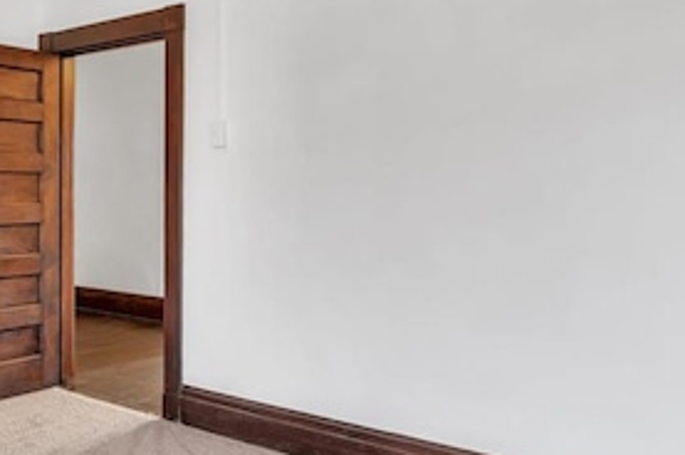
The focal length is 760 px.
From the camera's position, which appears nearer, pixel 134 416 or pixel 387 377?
pixel 387 377

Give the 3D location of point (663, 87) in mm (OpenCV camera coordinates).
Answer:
(1024, -460, 2700)

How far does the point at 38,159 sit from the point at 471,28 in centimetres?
261

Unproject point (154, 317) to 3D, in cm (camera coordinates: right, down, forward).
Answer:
(-178, 85, 692)

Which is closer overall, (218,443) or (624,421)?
(624,421)

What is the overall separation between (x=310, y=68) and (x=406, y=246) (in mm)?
919

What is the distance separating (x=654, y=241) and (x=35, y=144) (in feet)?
10.7

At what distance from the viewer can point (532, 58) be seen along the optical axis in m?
2.91

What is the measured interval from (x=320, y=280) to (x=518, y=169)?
99 centimetres

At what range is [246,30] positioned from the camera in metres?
3.60

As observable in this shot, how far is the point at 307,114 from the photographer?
11.3 ft

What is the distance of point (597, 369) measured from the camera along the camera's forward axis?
9.29ft

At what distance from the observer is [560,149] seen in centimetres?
287

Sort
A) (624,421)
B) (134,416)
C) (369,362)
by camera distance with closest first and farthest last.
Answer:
1. (624,421)
2. (369,362)
3. (134,416)

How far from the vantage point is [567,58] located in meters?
2.85

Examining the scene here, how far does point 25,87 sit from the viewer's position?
4.16 metres

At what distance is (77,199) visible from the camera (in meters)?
7.58

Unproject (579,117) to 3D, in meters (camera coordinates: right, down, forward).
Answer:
(0.80, -0.39, 2.83)

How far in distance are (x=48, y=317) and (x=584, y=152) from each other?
3.09 m

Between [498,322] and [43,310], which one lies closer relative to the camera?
[498,322]

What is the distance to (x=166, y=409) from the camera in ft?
12.8

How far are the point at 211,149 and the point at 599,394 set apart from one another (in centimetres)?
203

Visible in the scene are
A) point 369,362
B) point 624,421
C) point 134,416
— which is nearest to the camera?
point 624,421
